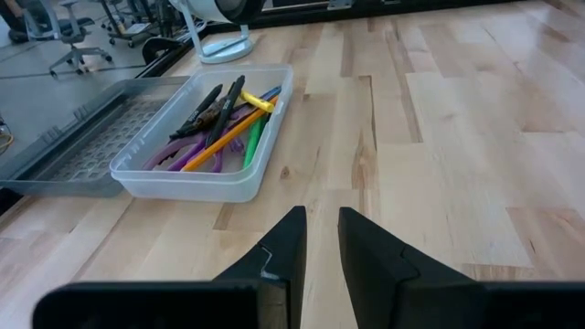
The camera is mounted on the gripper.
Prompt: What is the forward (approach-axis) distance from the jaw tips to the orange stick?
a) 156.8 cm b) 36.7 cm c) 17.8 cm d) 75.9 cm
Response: c) 17.8 cm

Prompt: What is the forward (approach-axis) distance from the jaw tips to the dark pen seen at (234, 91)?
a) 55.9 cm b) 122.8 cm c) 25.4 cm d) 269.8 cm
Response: c) 25.4 cm

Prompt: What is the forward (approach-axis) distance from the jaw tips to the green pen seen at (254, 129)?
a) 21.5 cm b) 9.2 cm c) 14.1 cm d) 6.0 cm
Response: a) 21.5 cm

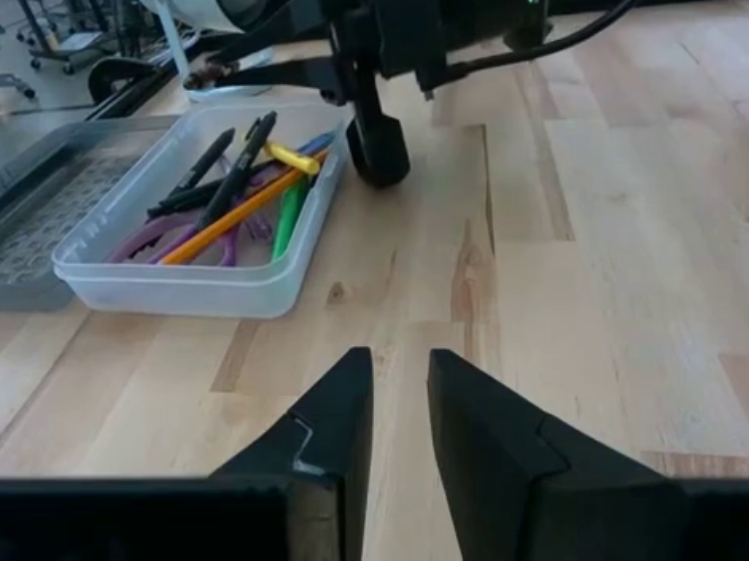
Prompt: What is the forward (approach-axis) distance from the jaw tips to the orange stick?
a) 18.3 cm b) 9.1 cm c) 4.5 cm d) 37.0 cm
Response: a) 18.3 cm

